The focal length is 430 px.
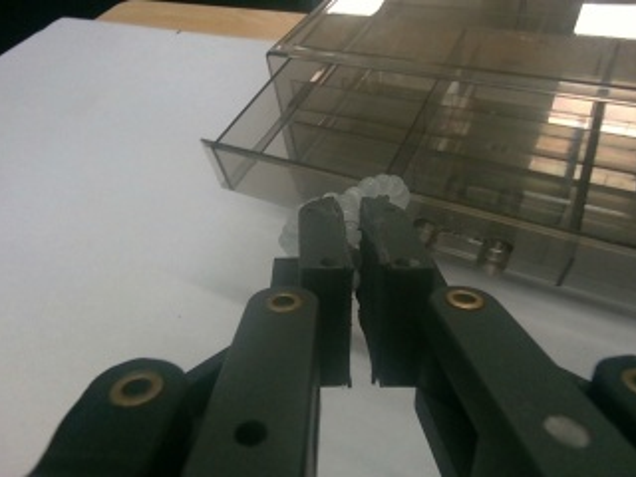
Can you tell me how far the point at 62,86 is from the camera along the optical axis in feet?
1.441

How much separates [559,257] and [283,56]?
0.154 metres

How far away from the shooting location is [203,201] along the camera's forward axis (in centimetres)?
30.6

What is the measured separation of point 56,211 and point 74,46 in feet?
0.917

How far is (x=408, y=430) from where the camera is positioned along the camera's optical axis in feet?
0.641

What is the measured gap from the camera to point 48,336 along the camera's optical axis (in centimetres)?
25.2

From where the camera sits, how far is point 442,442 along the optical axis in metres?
0.072

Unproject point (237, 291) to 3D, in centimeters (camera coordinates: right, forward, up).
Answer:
(-4.8, 25.5, -3.1)

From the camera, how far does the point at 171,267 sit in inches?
10.70

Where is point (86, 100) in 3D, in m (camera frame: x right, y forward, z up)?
(-0.225, 0.416, 0.134)

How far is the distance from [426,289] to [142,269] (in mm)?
234

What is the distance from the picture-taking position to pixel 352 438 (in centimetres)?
19.6

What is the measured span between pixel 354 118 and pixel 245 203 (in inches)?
4.18

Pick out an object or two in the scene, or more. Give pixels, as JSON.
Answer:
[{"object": "small translucent ruffled ring", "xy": [376, 189]}]

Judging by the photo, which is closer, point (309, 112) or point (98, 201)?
point (309, 112)

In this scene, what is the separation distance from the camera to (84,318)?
0.256m

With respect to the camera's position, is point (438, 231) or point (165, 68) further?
point (165, 68)

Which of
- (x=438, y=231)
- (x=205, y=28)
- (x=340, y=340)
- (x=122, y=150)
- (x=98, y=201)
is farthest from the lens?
(x=205, y=28)
